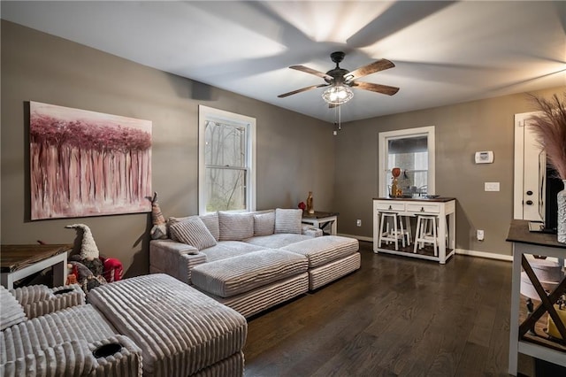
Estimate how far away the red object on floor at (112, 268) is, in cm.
259.0
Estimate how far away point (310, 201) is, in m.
4.66
